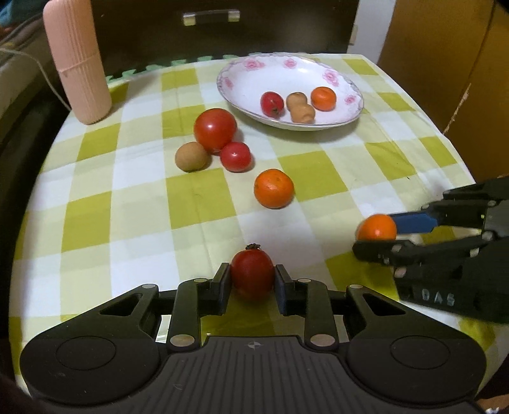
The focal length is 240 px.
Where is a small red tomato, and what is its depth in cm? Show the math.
Position in the image: (252, 273)
Endpoints: (237, 252), (268, 293)
Size in pixels = √((268 - 237)² + (293 - 252)²) = 51 px
Actual size ≈ 3.2 cm
Depth = focal length · actual size / size in pixels = 240 · 3.2 / 51 = 15.1 cm
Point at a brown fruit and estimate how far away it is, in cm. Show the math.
Position in the image: (191, 156)
Endpoints: (180, 169), (203, 147)
Size in pixels = √((203 - 180)² + (169 - 147)²) = 32 px
Actual size ≈ 2.9 cm
Depth = focal length · actual size / size in pixels = 240 · 2.9 / 32 = 21.8 cm
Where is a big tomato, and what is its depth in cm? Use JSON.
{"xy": [215, 129], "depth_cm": 20.5}
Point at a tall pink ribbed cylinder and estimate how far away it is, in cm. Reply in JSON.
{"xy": [77, 60], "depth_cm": 16.9}
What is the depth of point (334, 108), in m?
0.27
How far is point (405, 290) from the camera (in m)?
0.11
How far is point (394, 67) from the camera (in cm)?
69.7
